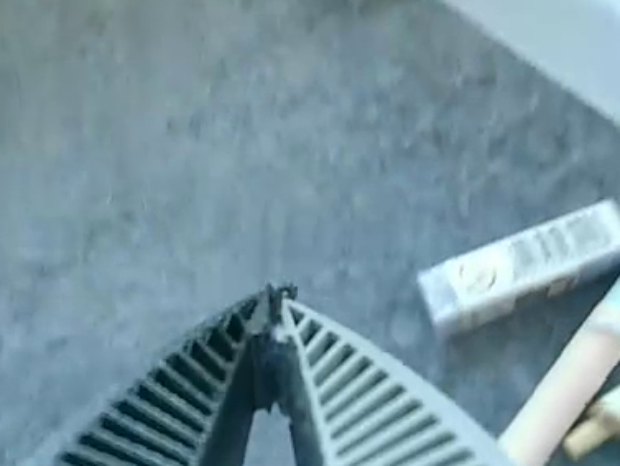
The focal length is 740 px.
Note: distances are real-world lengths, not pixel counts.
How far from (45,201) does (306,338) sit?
203mm

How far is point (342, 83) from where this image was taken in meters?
0.287

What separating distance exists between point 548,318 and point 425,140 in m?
0.077

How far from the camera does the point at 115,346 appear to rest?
0.251 m

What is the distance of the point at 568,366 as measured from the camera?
21.1 cm

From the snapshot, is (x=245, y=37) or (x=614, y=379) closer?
(x=614, y=379)

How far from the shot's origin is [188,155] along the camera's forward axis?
0.938ft

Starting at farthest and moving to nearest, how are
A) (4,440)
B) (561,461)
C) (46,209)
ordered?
(46,209), (4,440), (561,461)

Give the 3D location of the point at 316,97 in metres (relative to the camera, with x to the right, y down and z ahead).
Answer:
(0.003, -0.052, 0.286)

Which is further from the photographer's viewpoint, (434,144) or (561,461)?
(434,144)

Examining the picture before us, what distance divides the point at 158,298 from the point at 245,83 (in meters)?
0.096

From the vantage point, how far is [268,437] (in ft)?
0.740

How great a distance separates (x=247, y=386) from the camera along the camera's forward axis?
0.117 metres

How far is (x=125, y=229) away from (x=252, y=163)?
2.09 inches

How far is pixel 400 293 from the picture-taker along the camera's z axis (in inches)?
9.39

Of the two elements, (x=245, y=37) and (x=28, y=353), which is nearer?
(x=28, y=353)

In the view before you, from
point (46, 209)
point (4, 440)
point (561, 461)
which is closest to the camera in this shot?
point (561, 461)

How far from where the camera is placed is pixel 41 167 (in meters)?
0.299

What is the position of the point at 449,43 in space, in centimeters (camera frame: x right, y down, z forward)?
(5.4, -7.3, 28.5)

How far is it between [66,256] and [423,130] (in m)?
0.139

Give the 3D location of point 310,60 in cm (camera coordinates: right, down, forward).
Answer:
(0.0, -7.0, 29.7)

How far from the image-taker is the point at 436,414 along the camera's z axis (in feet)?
0.309

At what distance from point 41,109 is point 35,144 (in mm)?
18
